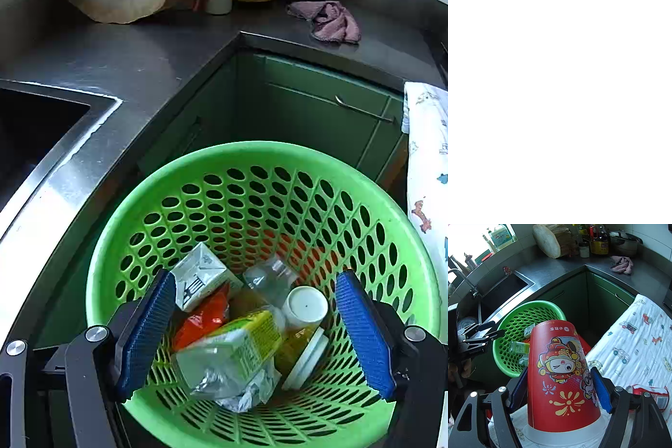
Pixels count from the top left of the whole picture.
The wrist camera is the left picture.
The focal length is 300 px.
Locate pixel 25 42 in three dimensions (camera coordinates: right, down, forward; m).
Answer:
(-0.487, -0.404, 0.487)

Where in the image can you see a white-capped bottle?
(304, 307)

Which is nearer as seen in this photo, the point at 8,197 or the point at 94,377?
the point at 94,377

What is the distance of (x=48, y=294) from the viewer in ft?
0.798

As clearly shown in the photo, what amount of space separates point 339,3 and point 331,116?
282 millimetres

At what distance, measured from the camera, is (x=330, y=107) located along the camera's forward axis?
0.548m

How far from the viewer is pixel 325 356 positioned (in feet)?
1.081

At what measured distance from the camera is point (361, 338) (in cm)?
8.5

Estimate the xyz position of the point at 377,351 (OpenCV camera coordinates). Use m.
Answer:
(0.043, 0.038, 0.072)

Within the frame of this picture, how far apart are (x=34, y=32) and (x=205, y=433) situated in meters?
0.806

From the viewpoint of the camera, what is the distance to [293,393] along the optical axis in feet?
0.998

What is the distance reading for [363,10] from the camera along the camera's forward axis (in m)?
0.651

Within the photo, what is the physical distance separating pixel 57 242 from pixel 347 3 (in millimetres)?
978

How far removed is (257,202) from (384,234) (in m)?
0.137

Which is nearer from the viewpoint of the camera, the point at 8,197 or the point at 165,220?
the point at 165,220

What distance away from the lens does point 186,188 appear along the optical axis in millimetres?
275

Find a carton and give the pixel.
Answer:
(234, 345)

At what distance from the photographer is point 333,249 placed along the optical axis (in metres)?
0.316

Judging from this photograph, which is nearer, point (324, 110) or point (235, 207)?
point (235, 207)
